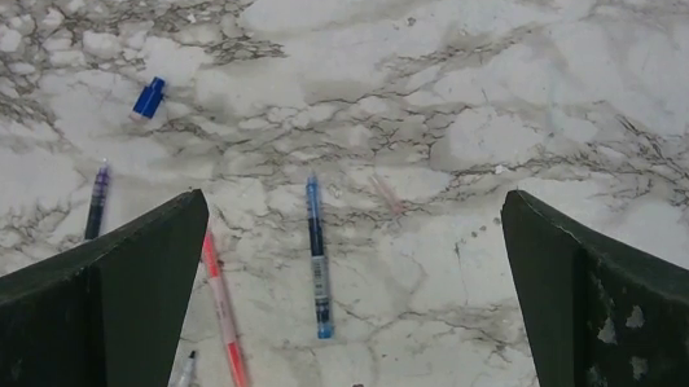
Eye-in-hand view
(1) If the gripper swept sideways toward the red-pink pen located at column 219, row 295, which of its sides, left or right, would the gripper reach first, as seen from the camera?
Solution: right
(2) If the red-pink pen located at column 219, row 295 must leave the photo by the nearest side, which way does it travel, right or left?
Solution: left
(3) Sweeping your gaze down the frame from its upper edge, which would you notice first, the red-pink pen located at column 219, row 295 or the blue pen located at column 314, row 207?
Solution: the blue pen
